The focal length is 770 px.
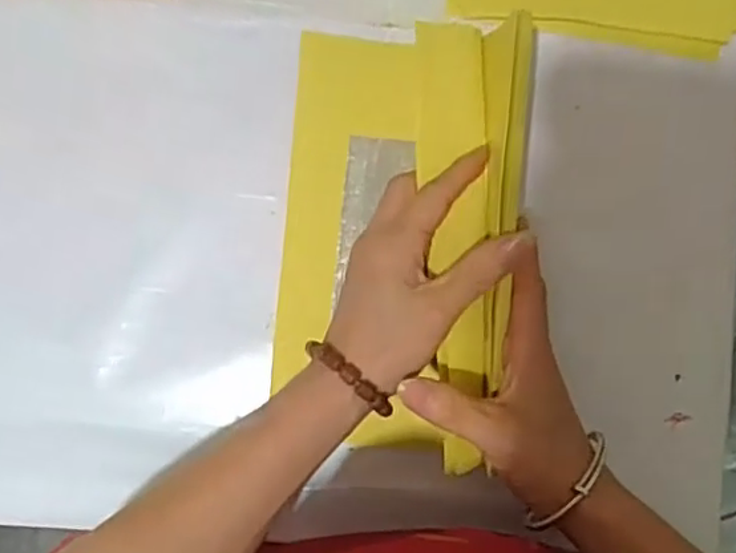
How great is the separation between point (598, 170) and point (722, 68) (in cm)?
9.0

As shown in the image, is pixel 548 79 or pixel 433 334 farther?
pixel 548 79

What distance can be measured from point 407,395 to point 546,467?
7.4 centimetres

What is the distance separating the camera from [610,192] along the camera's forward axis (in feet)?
1.450

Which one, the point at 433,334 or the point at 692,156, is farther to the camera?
the point at 692,156

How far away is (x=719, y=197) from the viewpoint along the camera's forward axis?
1.425ft

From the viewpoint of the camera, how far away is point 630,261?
440 millimetres

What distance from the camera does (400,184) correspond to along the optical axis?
39.1 cm

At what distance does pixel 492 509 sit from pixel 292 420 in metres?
0.132

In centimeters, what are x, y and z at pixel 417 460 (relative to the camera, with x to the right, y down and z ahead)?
(2.8, 10.2, 41.7)

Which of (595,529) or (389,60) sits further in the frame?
(389,60)

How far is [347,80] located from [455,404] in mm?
194

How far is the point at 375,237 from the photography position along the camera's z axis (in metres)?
0.375

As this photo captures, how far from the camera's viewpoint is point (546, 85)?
0.449 meters

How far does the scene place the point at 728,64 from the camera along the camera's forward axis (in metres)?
0.440

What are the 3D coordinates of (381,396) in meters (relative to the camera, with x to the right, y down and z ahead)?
(0.007, 0.056, 0.351)

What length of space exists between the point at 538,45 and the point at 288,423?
10.44 inches

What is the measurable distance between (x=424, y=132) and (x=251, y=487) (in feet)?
0.633

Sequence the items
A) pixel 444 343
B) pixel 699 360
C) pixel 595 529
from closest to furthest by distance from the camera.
pixel 595 529, pixel 444 343, pixel 699 360

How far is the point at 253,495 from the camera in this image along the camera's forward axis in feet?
1.078

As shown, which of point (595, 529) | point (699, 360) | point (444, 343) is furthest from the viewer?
point (699, 360)

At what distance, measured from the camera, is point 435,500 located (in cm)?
40.9

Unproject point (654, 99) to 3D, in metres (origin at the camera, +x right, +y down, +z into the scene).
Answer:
(0.165, -0.102, 0.442)
